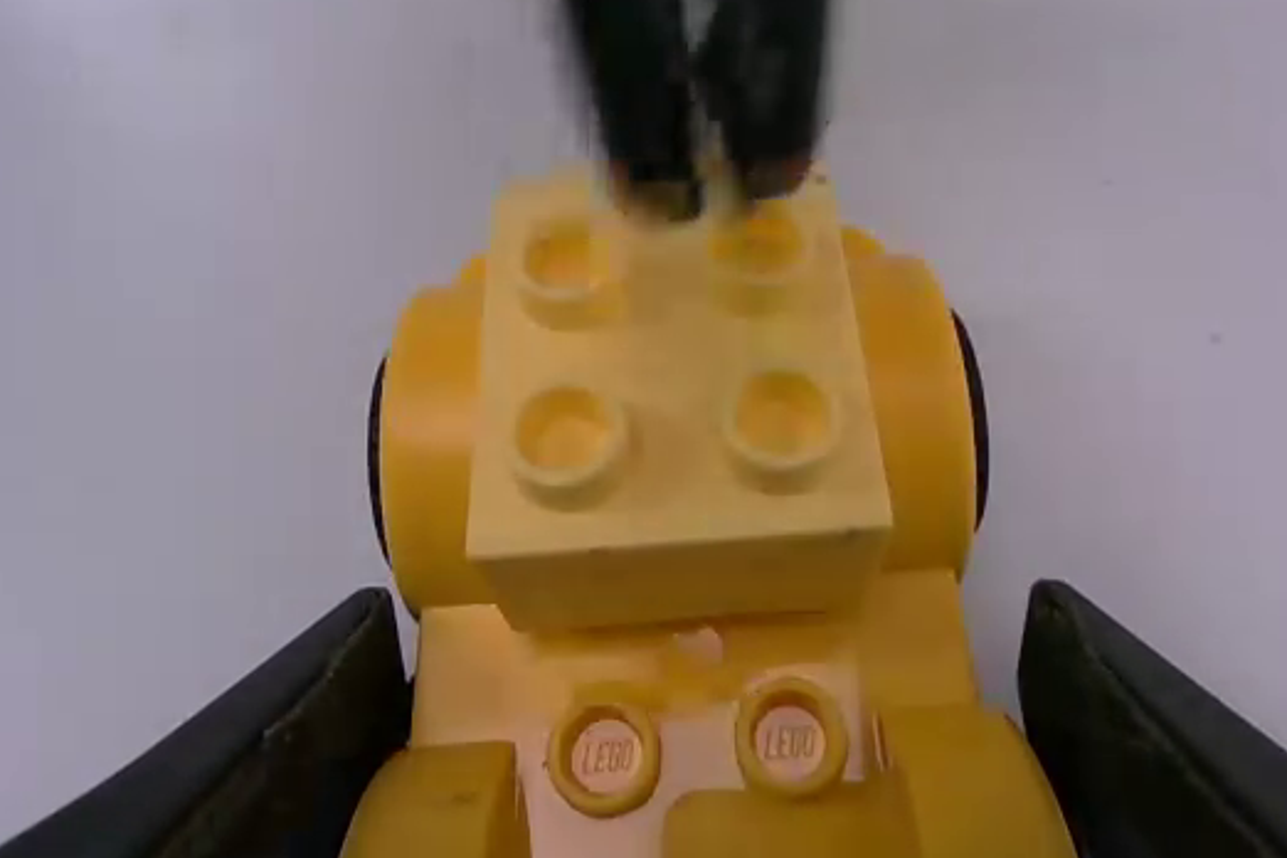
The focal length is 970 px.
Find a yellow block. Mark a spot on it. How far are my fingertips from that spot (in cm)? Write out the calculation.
Where the fingertips would meet: at (717, 644), depth ≈ 9.5 cm
Yellow block: at (676, 462), depth ≈ 7.6 cm
Ahead = object depth - fingertip depth = 7.6 - 9.5 = -1.9 cm
Right of the fingertips ≈ -0.3 cm
Down from the fingertips ≈ -2.1 cm
Straight-line distance = √(ahead² + right² + down²) = √((-1.9)² + (-0.3)² + (-2.1)²) = 2.8 cm
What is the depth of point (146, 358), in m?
0.13
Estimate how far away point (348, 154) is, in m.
0.15
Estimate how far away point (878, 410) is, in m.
0.09
